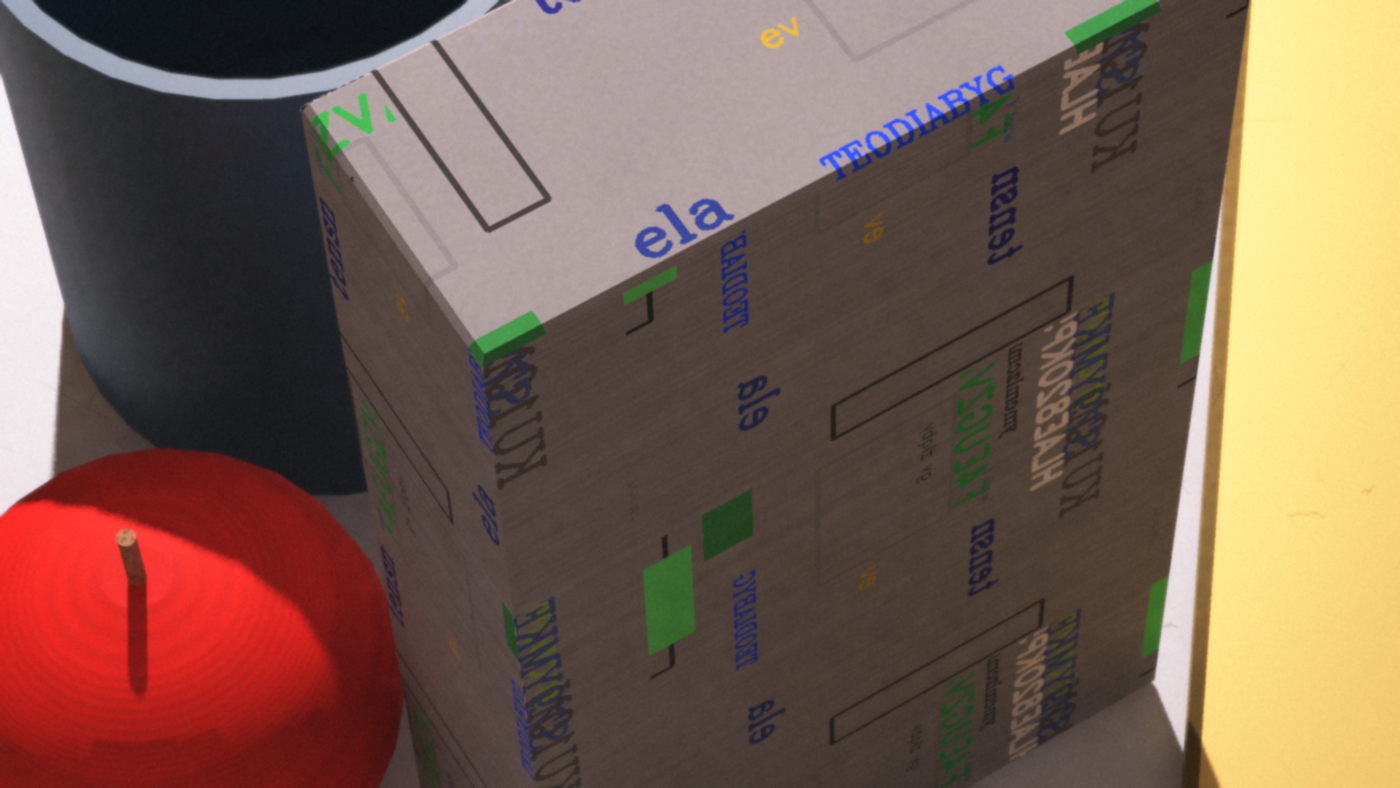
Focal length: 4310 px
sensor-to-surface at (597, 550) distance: 48.1cm
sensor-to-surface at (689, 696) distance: 52.2cm
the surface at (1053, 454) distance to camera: 52.7cm
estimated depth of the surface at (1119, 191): 48.5cm
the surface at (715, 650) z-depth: 51.7cm
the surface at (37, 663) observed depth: 54.6cm
